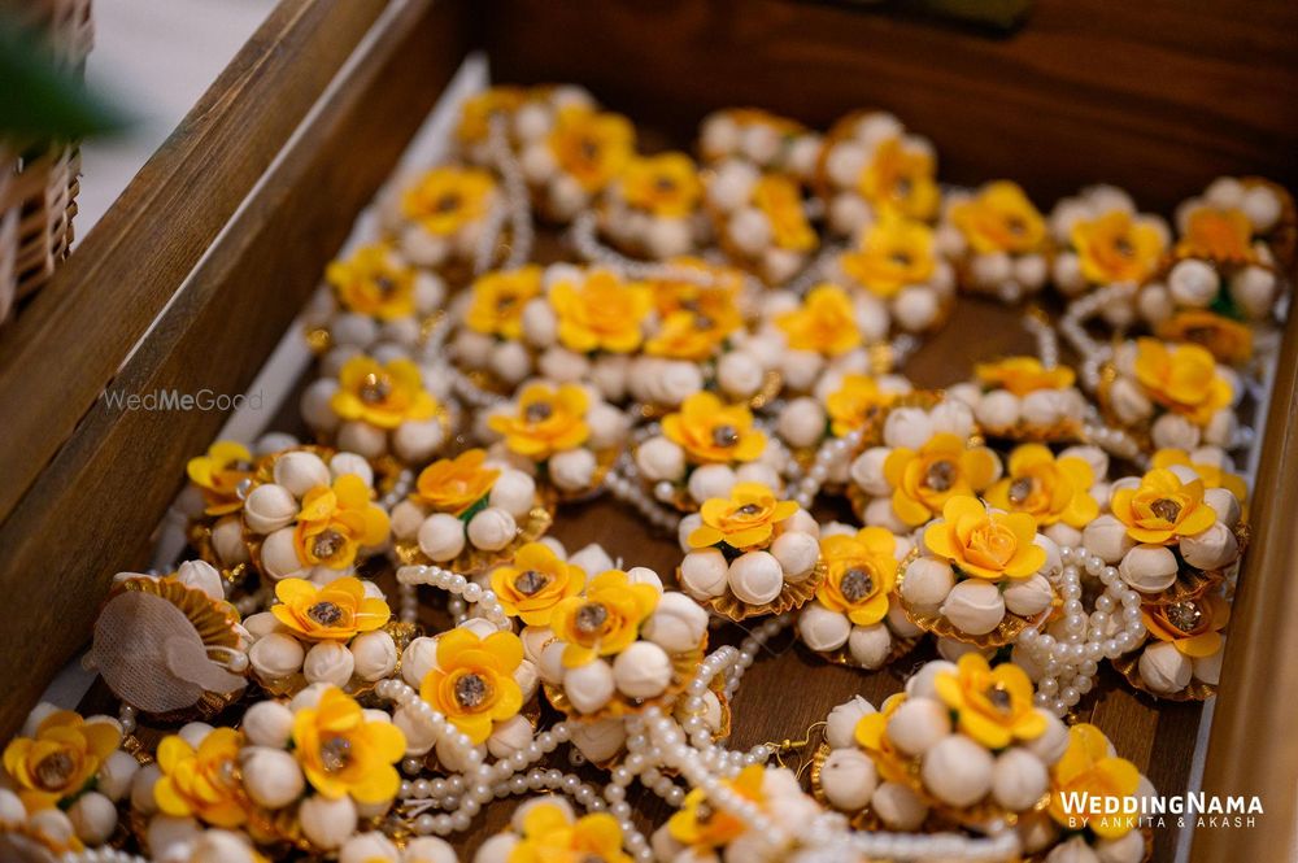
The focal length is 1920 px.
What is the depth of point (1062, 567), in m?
0.507
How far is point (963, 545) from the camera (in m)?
0.497
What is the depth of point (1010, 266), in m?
0.614
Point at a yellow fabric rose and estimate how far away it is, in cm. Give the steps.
Location: (985, 540)
Edges: (930, 524), (1045, 558)
Span in the image = sqrt((1045 - 930)^2 + (558 - 524)^2) = 120 px
Real span ≈ 3.1 cm
Distance from the camera = focal length * real span / span in the image = 1920 * 3.1 / 120 = 49.6 cm
